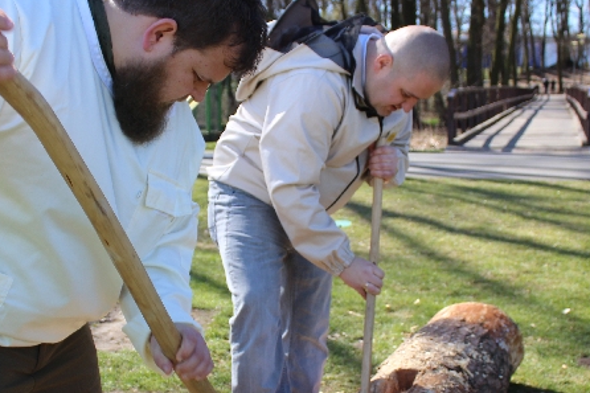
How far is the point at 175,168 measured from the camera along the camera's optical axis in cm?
223

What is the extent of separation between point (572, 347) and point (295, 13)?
9.77 feet

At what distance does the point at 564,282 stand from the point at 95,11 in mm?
5311

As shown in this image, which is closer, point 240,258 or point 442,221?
point 240,258

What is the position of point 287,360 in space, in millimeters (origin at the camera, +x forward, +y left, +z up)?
(3551, 33, -747)

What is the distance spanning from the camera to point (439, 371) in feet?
12.0

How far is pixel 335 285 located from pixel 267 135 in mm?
3456

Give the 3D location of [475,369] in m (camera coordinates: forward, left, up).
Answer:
(3.80, -0.87, -0.84)

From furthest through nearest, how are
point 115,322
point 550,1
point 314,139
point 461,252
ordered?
point 550,1, point 461,252, point 115,322, point 314,139

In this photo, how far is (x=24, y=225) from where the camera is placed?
6.18ft

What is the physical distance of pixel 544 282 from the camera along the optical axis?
649 cm

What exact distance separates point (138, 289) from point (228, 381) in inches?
109

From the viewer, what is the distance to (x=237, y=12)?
2.01 meters

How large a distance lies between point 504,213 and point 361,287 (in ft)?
20.4

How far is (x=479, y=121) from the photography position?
23.4 m

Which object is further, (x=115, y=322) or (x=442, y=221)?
(x=442, y=221)

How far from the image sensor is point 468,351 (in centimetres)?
393

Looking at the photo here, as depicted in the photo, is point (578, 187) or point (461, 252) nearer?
point (461, 252)

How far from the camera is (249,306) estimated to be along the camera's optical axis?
3180mm

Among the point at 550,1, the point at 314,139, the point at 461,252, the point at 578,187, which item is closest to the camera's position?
the point at 314,139

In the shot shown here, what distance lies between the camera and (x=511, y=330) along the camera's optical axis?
440 centimetres

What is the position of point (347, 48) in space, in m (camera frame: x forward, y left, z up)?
(3.31, -0.21, 0.60)

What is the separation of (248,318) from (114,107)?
1380 millimetres
